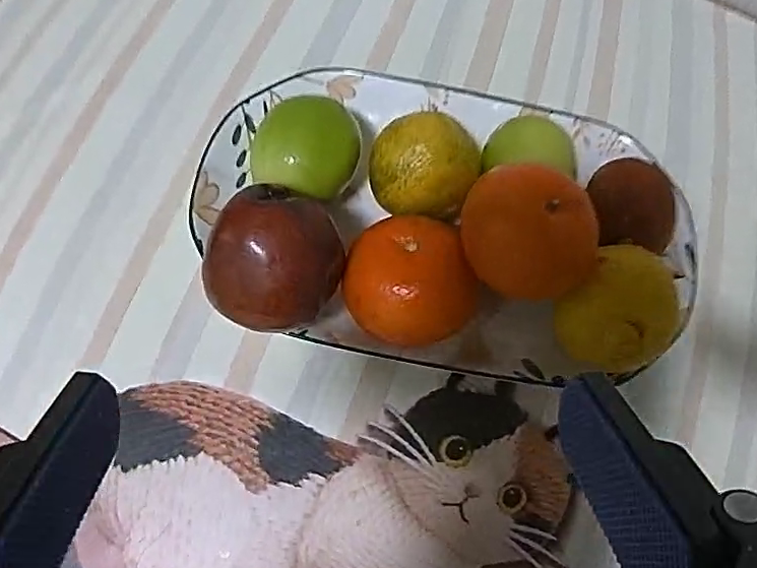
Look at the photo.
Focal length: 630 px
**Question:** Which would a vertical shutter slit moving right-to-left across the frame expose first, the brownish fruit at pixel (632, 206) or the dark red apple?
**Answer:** the brownish fruit

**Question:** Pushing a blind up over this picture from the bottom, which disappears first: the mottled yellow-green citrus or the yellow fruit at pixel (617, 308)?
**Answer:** the yellow fruit

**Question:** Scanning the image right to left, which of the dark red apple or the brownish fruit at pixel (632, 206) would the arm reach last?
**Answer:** the dark red apple

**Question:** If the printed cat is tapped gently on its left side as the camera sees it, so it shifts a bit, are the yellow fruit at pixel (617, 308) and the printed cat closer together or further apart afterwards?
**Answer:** closer together

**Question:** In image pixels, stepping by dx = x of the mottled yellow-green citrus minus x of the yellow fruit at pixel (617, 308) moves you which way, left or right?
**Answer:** left

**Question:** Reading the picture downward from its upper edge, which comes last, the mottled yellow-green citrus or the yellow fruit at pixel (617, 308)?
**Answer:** the yellow fruit

